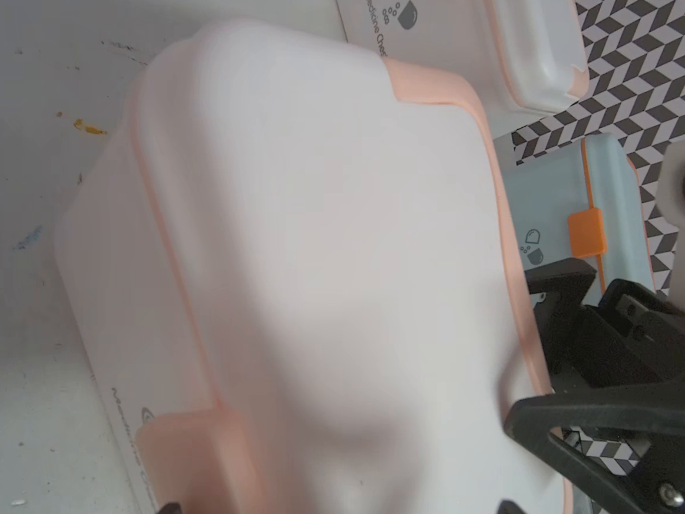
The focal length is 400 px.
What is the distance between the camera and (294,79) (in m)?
0.105

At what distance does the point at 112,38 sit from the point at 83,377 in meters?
0.181

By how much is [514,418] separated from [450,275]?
0.058 m

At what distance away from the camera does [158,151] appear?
8.7 cm

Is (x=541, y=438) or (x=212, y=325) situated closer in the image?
(x=212, y=325)

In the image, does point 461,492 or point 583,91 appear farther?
point 583,91

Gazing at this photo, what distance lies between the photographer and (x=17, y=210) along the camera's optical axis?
0.583 feet

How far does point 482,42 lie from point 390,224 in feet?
0.809

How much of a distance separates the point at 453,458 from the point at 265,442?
68mm

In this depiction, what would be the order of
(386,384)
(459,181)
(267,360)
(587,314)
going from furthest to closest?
(587,314) → (459,181) → (386,384) → (267,360)

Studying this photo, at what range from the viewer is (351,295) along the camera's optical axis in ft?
0.349

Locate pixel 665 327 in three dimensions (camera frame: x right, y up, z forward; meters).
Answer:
(0.138, -0.029, 0.179)

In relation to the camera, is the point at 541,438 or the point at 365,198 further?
the point at 541,438

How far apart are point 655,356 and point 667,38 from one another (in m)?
0.641

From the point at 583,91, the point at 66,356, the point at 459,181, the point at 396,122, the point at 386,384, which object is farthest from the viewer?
the point at 583,91

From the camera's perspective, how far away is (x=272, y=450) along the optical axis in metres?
0.090

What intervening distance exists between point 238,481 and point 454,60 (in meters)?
0.324

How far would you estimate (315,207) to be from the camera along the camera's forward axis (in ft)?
0.335

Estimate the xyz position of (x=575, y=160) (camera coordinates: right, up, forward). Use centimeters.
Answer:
(25.0, 9.6, 45.6)

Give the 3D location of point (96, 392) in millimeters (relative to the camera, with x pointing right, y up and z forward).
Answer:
(-123, -64, 185)

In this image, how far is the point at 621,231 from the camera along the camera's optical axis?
0.428m

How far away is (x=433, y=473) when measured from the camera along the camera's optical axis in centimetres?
11.9

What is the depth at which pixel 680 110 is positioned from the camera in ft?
2.015
